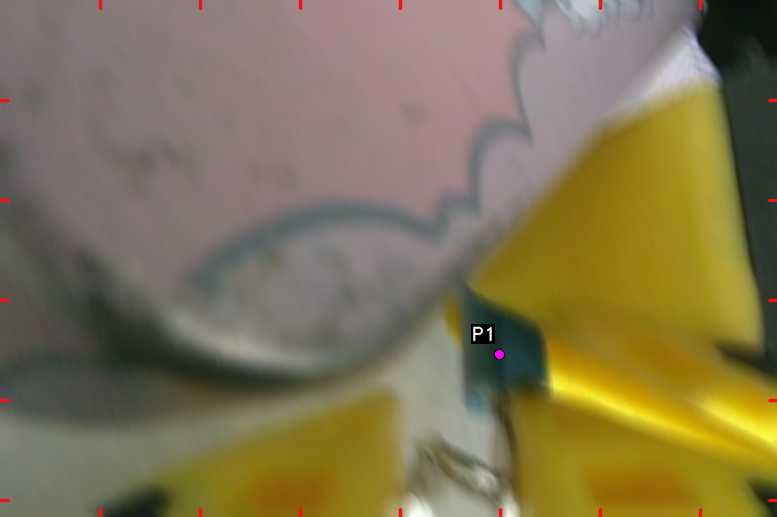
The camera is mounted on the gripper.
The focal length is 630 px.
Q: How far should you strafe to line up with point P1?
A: 0.6cm right.
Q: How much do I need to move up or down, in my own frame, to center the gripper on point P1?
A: 1.2cm up.
